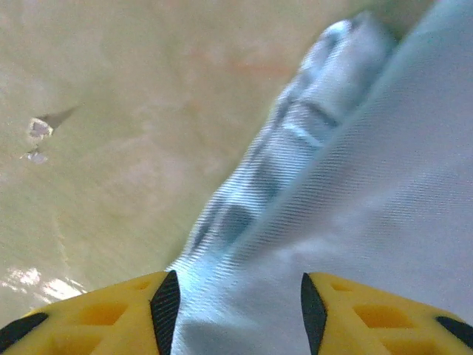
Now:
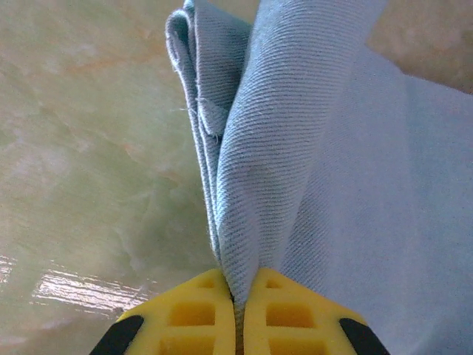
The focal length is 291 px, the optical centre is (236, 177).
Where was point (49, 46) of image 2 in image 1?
[225, 28]
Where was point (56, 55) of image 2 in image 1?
[228, 43]
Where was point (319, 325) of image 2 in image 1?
on the gripper
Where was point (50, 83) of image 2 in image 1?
[208, 75]
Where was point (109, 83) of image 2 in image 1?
[268, 98]
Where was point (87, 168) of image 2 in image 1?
[207, 196]
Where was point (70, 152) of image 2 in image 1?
[196, 171]
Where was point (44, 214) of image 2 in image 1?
[136, 245]
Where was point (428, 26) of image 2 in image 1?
out of view
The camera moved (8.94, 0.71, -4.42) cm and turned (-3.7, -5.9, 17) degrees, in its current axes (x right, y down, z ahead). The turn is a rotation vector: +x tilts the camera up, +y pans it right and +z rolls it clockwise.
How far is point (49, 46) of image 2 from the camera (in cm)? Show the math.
Same point in image 1: (225, 28)
Lens distortion: small
Corrected for the turn = (225, 28) rotated by (3.7, 5.9, -17) degrees = (207, 10)
Parallax in x = 207 − 49 = 158 px
Pixels from centre = 207 − 236 = -29 px
Depth = (focal length × move right − pixels from centre × move ahead) ÷ parallax = (291 × 8.94 − (-29) × (-4.42)) ÷ 158 = (2601.54 − 128.18) ÷ 158 = 2473.36 ÷ 158 = 15.7 cm
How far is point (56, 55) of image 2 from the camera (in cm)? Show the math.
Same point in image 1: (228, 43)
Lens distortion: small
Corrected for the turn = (228, 43) rotated by (3.7, 5.9, -17) degrees = (215, 25)
Parallax in x = 215 − 56 = 159 px
Pixels from centre = 215 − 236 = -21 px
Depth = (focal length × move right − pixels from centre × move ahead) ÷ parallax = (291 × 8.94 − (-21) × (-4.42)) ÷ 159 = (2601.54 − 92.82) ÷ 159 = 2508.72 ÷ 159 = 15.8 cm
